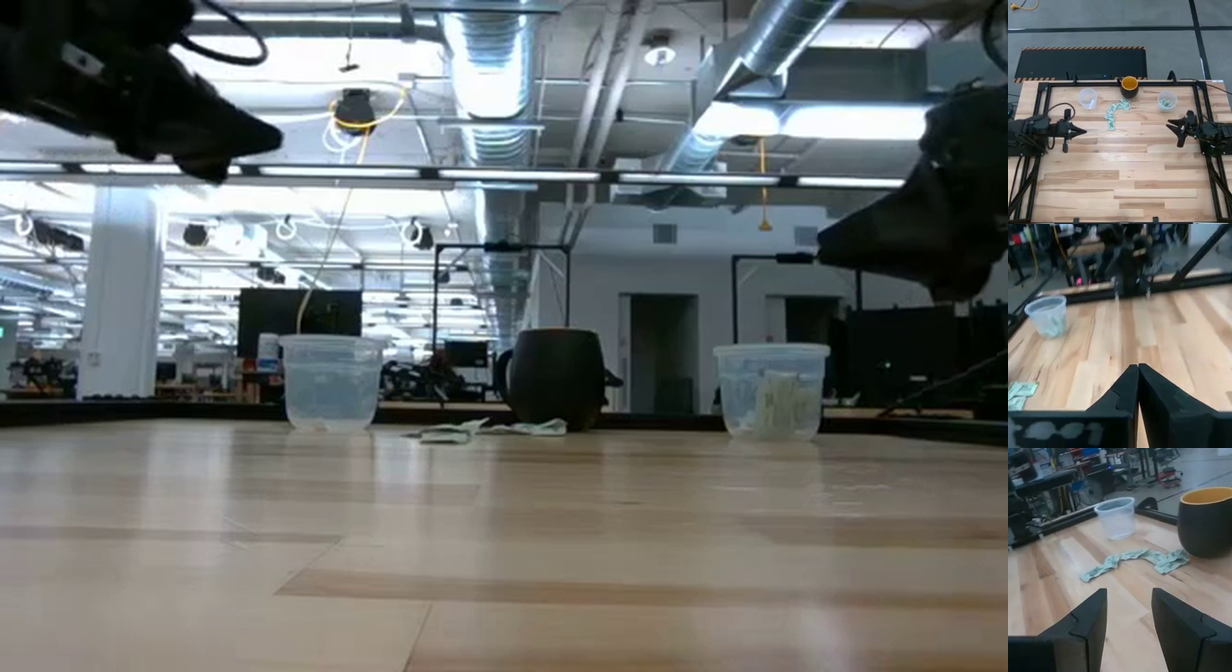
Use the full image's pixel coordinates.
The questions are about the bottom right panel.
gripper tip distance to the sachets at pixel [1129, 555] (cm): 33.4
